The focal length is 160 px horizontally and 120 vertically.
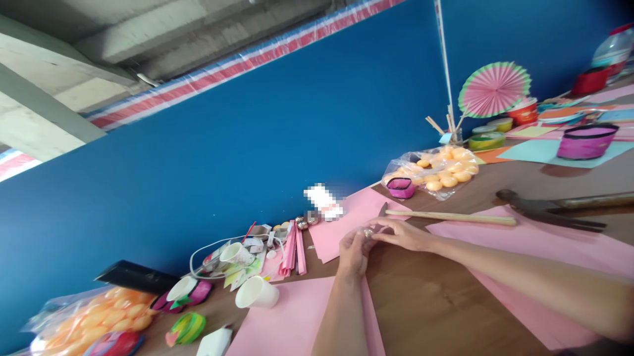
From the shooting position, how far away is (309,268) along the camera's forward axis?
1.332ft

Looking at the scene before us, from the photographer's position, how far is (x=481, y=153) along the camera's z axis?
524 millimetres

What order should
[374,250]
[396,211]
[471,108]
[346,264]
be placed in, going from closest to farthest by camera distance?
1. [346,264]
2. [374,250]
3. [396,211]
4. [471,108]

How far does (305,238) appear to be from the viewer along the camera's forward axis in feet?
1.679

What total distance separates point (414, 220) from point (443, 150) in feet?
1.125

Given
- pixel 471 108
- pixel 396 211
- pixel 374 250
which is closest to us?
pixel 374 250

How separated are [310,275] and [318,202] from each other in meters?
0.260

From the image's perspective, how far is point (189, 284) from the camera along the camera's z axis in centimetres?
43.7

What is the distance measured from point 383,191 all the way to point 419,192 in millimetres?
110

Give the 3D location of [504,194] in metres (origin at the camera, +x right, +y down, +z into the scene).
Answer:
(0.416, 0.047, 0.348)

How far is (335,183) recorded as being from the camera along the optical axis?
1.884ft

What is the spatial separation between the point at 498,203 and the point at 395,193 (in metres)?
0.220

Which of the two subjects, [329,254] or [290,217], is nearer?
[329,254]

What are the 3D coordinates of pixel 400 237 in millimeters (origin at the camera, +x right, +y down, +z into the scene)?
(166, 160, 319)

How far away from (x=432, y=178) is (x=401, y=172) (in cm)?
9.0

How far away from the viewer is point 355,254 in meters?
0.327

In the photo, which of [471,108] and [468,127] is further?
[468,127]

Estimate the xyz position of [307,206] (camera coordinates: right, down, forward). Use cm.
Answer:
(-4.5, 12.8, 54.4)

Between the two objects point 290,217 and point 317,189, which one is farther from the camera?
point 290,217

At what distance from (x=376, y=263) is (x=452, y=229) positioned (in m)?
0.198

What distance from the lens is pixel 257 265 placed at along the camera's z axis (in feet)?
1.583

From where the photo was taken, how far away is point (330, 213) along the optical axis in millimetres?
530

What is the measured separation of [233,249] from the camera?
48.3 centimetres
